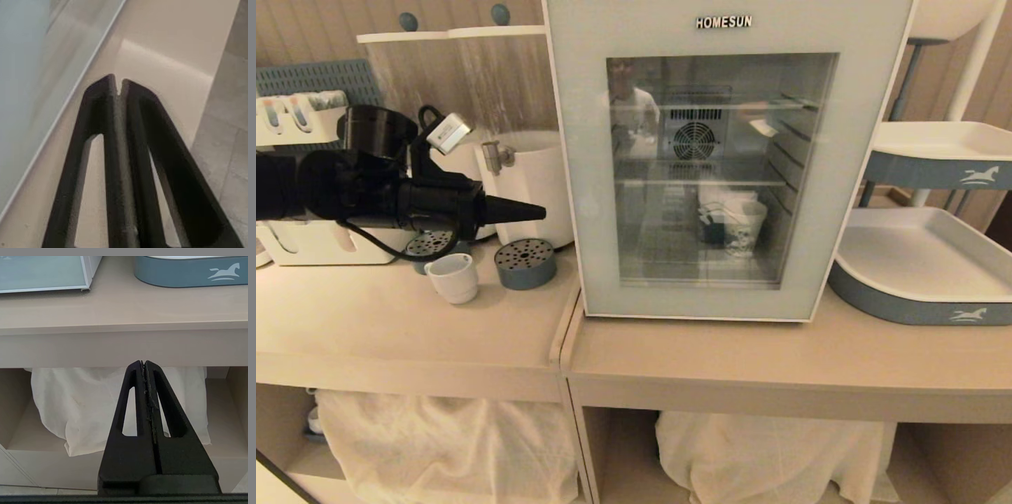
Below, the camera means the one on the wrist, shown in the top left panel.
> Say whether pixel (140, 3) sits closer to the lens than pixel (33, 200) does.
No
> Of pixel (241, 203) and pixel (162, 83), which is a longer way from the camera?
Pixel (241, 203)
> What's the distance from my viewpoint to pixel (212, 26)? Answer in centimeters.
53.9 cm
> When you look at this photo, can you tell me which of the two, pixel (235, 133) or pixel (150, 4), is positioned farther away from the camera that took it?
Pixel (235, 133)
